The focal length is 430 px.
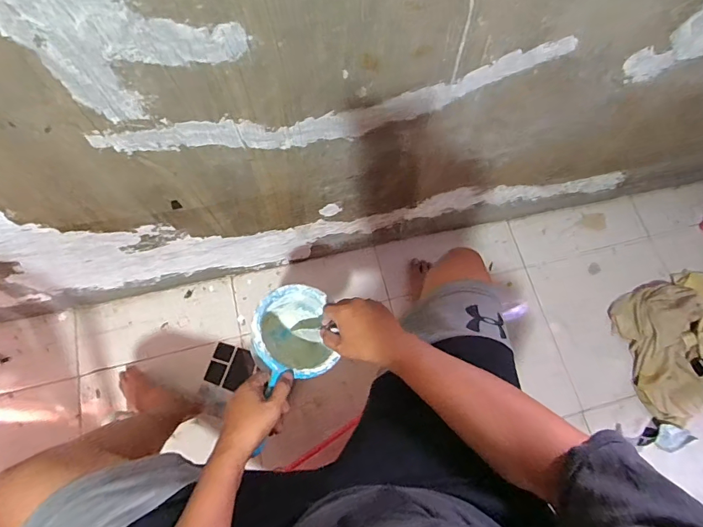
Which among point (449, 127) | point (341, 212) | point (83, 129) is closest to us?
point (83, 129)

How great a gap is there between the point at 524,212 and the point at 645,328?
423mm

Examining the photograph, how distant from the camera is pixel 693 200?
3.976 feet

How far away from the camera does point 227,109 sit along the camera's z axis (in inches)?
23.30

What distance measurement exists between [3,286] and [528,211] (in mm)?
1277

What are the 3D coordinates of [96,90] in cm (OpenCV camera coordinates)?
(-29.8, -20.3, 51.7)

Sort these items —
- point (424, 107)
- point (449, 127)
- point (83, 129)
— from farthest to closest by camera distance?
point (449, 127), point (424, 107), point (83, 129)

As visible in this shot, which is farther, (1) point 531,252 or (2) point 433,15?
(1) point 531,252

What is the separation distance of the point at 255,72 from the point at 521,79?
40.5cm

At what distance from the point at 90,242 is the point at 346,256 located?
0.593 m

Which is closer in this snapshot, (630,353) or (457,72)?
(457,72)

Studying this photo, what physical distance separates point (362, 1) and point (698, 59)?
25.43 inches

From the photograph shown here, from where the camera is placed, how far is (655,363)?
1.030m

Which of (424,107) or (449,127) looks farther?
(449,127)

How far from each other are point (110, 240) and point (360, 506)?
0.719 meters

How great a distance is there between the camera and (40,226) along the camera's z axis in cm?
76.8

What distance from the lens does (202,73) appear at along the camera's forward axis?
527 mm

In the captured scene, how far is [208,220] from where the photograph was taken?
875mm

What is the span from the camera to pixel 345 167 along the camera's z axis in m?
0.791

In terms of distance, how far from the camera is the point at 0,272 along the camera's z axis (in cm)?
89.8

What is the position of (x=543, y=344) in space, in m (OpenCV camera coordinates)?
(0.525, 0.221, 1.142)

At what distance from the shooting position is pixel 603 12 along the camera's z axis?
1.879 feet

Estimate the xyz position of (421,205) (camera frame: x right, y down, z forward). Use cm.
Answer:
(17.1, -14.0, 101.8)
